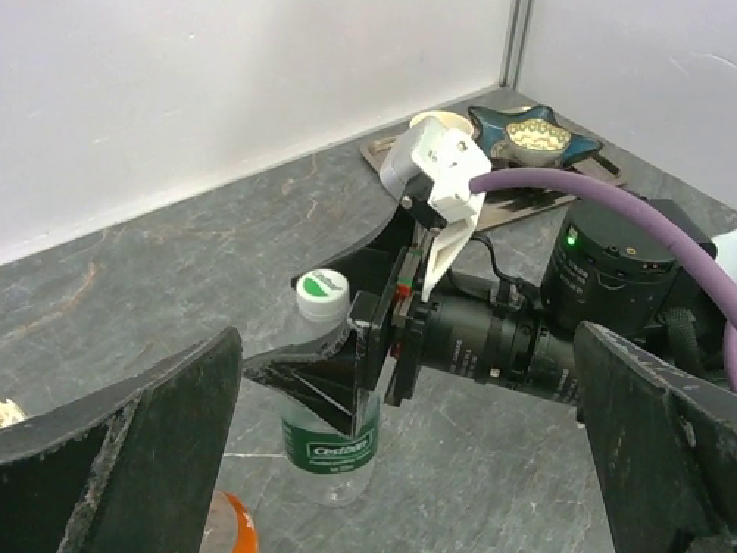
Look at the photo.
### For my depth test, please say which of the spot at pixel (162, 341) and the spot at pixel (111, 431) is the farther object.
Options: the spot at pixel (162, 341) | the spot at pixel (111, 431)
the spot at pixel (162, 341)

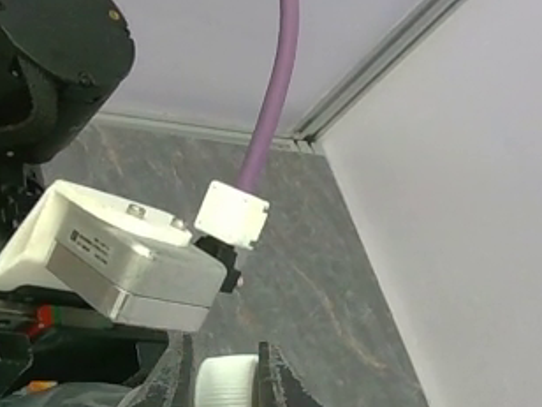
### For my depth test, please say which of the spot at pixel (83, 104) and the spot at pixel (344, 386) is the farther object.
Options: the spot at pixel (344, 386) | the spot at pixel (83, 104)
the spot at pixel (344, 386)

